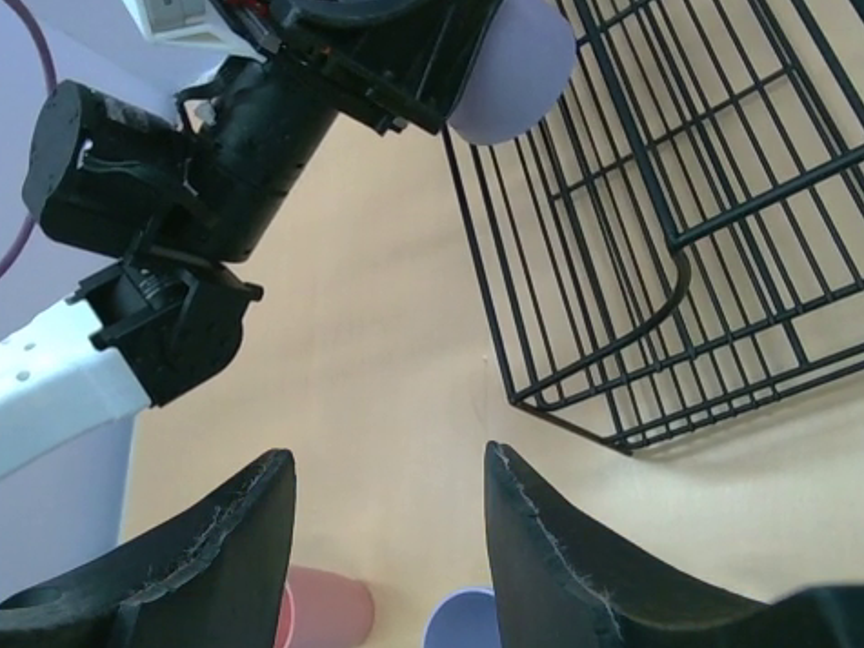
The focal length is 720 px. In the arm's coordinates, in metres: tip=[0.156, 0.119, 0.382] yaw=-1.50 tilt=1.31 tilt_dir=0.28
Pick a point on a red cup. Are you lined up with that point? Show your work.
Red cup: at (326, 608)
Where the gripper would land, going straight down: (791, 577)
Gap right in the image ≈ -0.307 m
Gap up in the image ≈ -0.006 m
Image right, in the arm's axes = (cos(yaw), sin(yaw)) = (cos(-1.50), sin(-1.50)) = (0.071, -0.997)
Image up, in the arm's axes = (-sin(yaw), cos(yaw)) = (0.997, 0.071)
Move = gap right · image right + gap up · image up = -0.307 · (0.071, -0.997) + (-0.006) · (0.997, 0.071) = (-0.028, 0.306) m
Target = tip + move = (0.156, 0.119) + (-0.028, 0.306) = (0.128, 0.425) m
Distance to move = √((-0.028)² + 0.306²) = 0.307 m
Lined up (within 0.02 m)? 0.307 ≥ 0.02, so no
